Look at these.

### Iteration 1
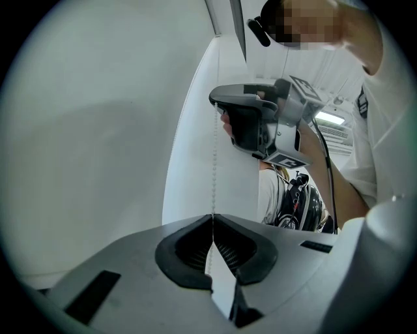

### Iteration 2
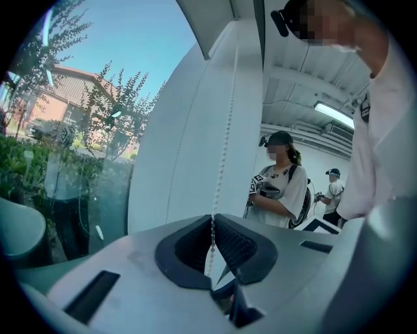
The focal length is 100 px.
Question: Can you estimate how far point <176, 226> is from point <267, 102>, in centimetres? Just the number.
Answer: 257.4

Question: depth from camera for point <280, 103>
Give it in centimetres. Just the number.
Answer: 163.8

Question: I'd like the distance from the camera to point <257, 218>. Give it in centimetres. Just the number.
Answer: 53.3

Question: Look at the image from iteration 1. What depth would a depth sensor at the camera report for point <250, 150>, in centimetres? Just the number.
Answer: 15.2

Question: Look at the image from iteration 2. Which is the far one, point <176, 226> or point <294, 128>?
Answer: point <294, 128>

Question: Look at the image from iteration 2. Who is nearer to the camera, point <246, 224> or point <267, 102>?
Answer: point <246, 224>

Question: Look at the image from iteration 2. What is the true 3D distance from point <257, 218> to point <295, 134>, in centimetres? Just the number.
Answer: 256.9

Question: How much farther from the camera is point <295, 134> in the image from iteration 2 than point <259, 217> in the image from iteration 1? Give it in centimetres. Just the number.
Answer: 144.9

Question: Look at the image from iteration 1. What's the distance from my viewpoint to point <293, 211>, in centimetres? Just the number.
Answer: 41.8

